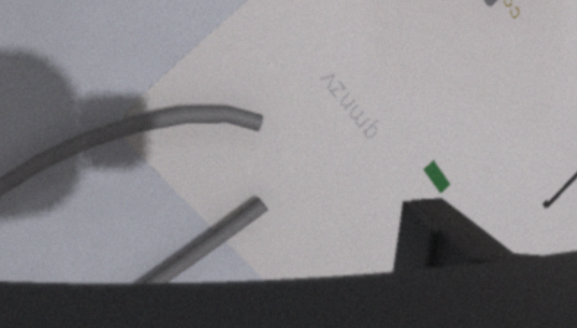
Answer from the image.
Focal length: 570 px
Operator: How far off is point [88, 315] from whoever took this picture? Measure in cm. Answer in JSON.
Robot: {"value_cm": 3.7}
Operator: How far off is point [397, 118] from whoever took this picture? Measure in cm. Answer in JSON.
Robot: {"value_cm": 24.2}
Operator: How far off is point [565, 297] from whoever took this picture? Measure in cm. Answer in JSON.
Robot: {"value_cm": 4.1}
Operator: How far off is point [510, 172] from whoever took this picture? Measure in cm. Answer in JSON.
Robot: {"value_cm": 26.5}
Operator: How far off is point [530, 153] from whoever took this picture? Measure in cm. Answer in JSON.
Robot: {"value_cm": 26.5}
